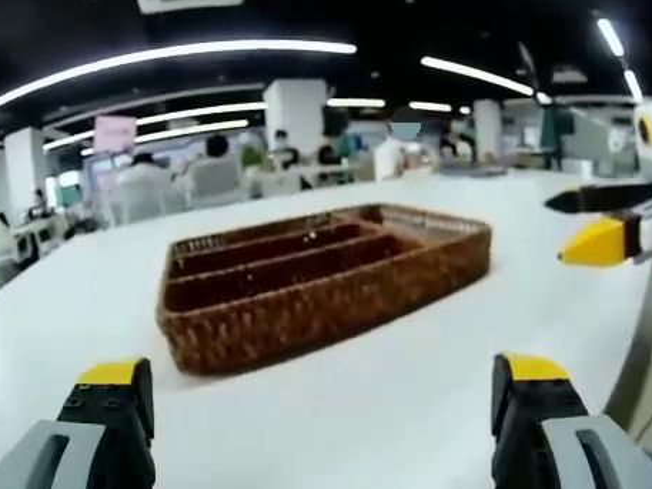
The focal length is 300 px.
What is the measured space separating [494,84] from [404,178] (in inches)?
164.55

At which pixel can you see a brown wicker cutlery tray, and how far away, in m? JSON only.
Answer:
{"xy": [316, 284], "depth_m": 0.223}

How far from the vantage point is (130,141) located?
2.48 metres

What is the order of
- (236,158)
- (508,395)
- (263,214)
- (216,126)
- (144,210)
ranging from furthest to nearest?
(216,126) → (236,158) → (144,210) → (263,214) → (508,395)

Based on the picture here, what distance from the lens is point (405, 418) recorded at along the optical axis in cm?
14.7

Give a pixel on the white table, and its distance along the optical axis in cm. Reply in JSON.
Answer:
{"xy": [323, 438], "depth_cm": 13.9}

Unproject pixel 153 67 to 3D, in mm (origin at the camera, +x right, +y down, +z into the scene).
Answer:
(-2390, -2473, 3181)

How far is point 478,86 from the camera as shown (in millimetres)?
4117

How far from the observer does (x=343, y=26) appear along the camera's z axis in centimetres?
284.7

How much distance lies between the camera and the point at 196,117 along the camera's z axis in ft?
14.59

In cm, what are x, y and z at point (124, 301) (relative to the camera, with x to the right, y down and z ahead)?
(-25.5, 7.6, 31.9)

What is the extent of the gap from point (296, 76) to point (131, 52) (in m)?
2.53

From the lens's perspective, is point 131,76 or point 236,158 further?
point 131,76

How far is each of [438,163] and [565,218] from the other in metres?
1.08

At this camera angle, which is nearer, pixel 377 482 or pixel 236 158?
pixel 377 482

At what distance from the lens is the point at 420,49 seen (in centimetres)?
339.5

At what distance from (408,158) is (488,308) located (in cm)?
141.4

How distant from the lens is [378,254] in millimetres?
346

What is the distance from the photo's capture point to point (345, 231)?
16.43 inches
